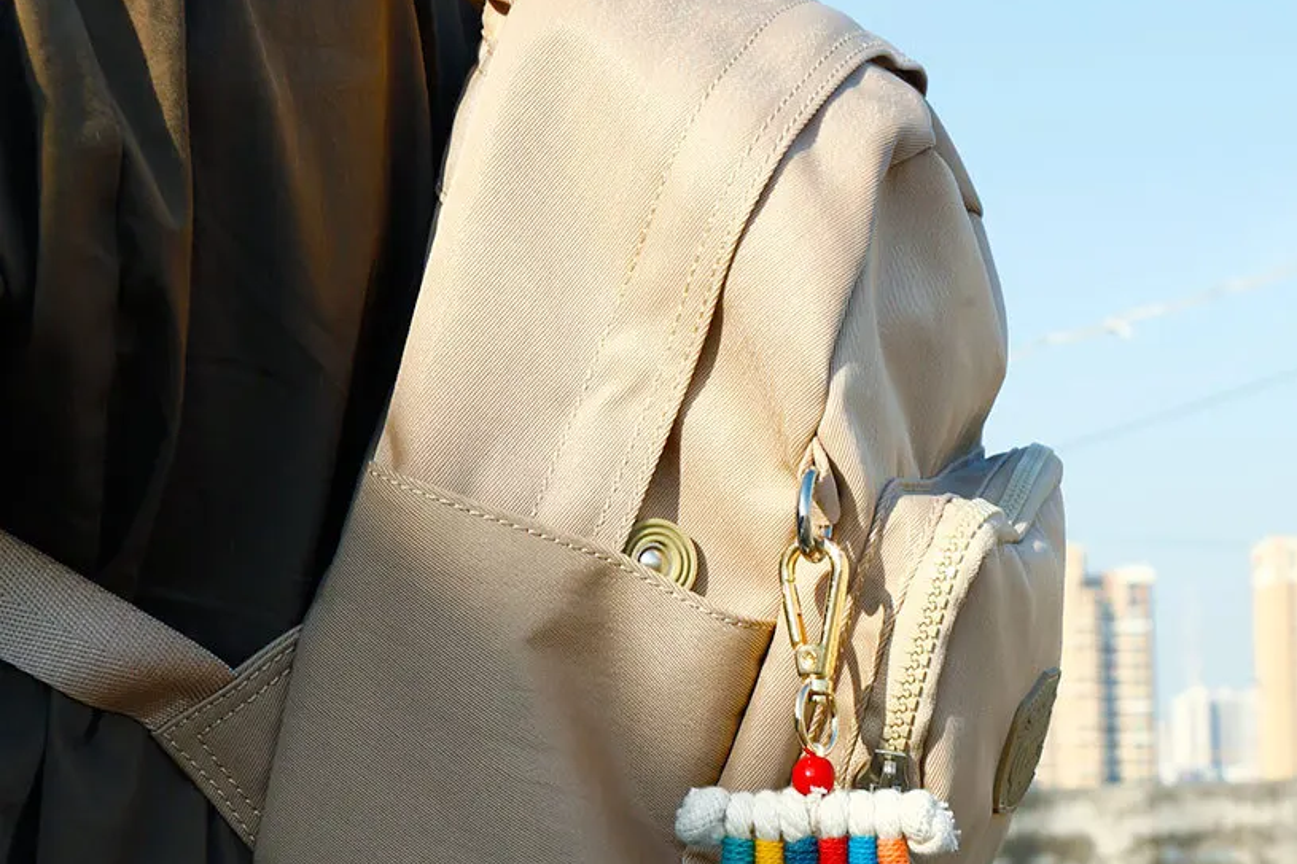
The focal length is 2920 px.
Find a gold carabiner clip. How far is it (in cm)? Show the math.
Position in the image: (815, 645)
Endpoints: (817, 541), (817, 753)
Size in pixels = 753 - 541 = 212 px
Actual size ≈ 4.2 cm
Depth = focal length * actual size / size in pixels = 2920 * 4.2 / 212 = 57.8 cm
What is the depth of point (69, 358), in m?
0.555
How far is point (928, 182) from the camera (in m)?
0.614
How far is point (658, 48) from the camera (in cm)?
58.4
